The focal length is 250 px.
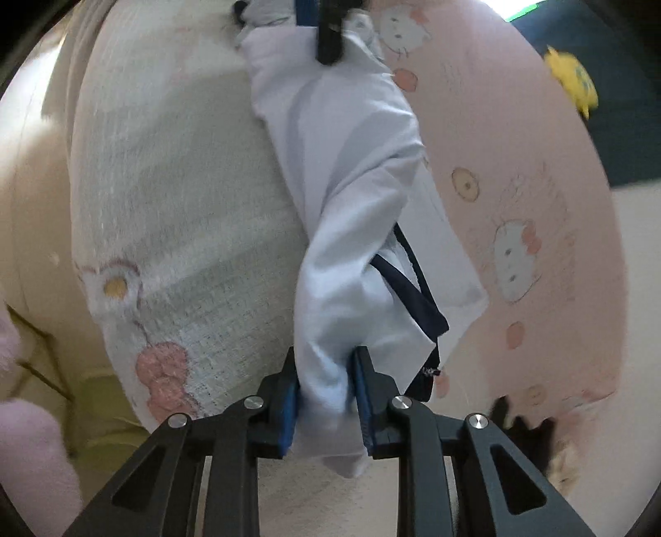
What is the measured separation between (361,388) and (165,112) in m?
0.197

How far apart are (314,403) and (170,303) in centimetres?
8.4

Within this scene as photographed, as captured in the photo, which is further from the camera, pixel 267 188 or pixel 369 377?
pixel 267 188

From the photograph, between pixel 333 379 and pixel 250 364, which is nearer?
pixel 333 379

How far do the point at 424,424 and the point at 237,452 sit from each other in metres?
0.051

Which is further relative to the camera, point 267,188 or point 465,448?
point 267,188

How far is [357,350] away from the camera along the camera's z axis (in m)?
0.102

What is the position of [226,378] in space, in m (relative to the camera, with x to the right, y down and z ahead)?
(-0.053, 0.051, 0.118)

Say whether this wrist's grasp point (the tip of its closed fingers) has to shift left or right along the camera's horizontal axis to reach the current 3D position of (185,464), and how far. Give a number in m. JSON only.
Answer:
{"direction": "left", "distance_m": 0.039}

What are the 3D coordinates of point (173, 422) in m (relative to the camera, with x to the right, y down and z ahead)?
(-0.046, 0.042, 0.056)

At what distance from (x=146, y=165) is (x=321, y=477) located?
0.227m

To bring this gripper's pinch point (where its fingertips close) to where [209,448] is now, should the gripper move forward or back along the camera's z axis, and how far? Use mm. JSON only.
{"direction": "back", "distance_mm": 73}

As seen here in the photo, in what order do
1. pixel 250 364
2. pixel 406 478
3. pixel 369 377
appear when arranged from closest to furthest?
pixel 406 478, pixel 369 377, pixel 250 364

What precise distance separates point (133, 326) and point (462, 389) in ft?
1.149

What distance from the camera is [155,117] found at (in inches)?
4.42

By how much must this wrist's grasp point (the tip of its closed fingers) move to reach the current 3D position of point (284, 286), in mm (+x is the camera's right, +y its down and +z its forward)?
(-28, -33, 23)

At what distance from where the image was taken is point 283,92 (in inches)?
5.76

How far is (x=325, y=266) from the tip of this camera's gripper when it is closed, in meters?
0.051

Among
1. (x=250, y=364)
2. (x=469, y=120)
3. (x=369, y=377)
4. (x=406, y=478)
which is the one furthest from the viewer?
(x=469, y=120)

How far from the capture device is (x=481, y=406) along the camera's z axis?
0.315 meters

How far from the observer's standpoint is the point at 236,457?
0.158 feet

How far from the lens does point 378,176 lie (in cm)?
11.3

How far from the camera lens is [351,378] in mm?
97

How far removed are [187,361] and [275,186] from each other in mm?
123

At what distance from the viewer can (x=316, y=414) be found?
8.7 cm

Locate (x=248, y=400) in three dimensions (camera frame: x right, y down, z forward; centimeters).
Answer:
(-2.5, 3.8, 7.2)

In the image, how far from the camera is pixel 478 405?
1.013ft
